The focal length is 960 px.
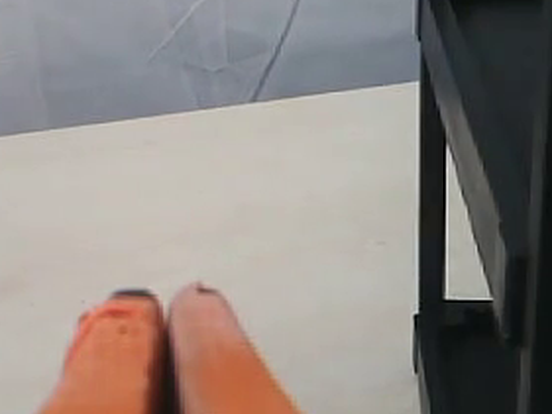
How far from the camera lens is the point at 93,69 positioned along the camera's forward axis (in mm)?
800

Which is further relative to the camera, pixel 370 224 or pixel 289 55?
pixel 289 55

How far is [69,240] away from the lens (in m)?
0.575

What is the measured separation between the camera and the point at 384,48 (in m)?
0.831

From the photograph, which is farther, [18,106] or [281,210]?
[18,106]

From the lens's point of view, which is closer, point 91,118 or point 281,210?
point 281,210

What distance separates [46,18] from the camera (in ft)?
2.521

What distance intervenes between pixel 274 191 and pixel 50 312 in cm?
17.1

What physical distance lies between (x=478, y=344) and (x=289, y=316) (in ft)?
0.323

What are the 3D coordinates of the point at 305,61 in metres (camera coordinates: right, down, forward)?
(0.026, -0.124, 0.826)

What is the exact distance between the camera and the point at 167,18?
0.787 m

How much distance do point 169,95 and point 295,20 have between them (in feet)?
0.410

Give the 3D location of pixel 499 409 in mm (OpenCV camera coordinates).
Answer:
(89, 81, 421)

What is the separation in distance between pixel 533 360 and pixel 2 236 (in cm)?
44.3

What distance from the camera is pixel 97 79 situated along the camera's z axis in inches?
31.69

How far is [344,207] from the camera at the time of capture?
1.960 ft

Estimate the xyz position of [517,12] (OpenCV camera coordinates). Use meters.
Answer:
(0.081, -0.066, 0.335)

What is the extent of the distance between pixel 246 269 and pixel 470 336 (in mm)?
136

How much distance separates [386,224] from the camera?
22.77 inches

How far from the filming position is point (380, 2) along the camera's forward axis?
80.8cm

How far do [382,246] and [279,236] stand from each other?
0.190 ft
